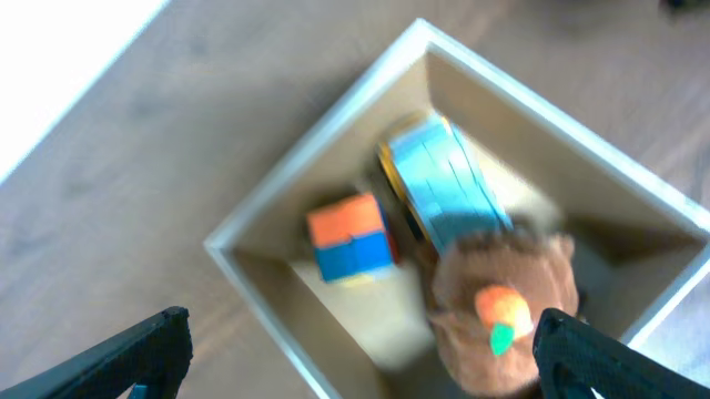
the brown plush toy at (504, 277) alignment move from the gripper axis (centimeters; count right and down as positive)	6.9, 3.4
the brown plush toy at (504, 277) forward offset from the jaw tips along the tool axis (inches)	2.5
